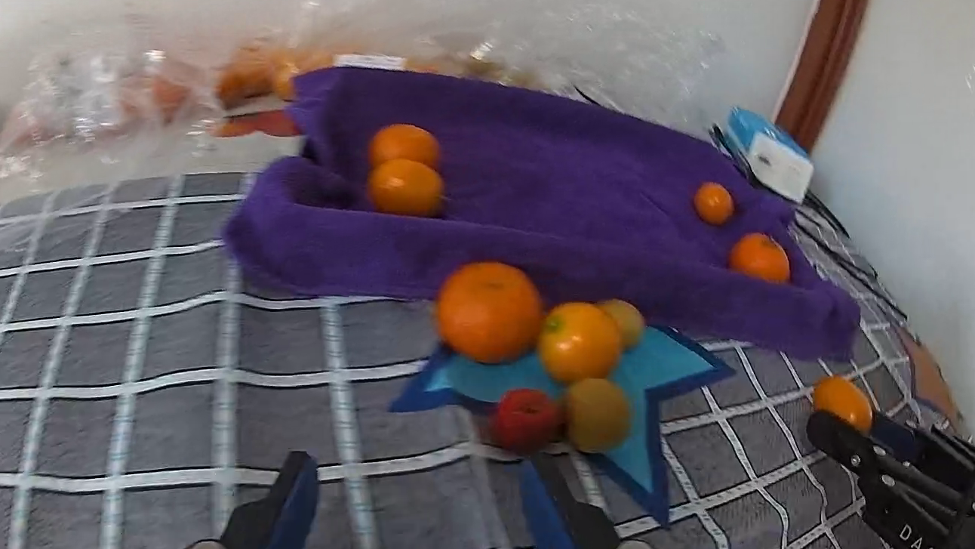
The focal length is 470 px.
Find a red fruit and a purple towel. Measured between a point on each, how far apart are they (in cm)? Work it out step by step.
Red fruit: pixel (525, 424), depth ≈ 15.0 cm
Purple towel: pixel (567, 192), depth ≈ 27.4 cm
Offset across the image ≈ 13.6 cm
Depth offset = 27.4 - 15.0 = 12.4 cm
Total distance = sqrt(offset across the image^2 + depth offset^2) = sqrt(13.6^2 + 12.4^2) = 18.4 cm
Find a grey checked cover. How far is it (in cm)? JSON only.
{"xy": [85, 393], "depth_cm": 14.5}
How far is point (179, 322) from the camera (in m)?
0.172
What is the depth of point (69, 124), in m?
0.213
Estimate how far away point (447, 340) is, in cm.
17.8
